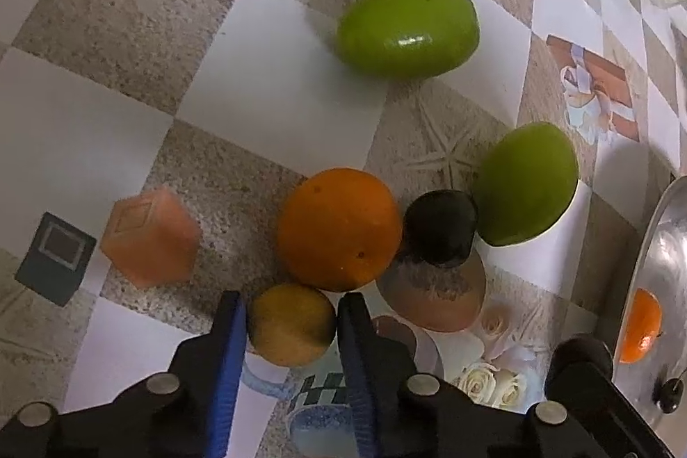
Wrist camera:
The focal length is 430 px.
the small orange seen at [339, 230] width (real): 36 mm
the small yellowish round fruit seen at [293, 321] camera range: 117 mm
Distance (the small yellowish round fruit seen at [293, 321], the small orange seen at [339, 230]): 29 mm
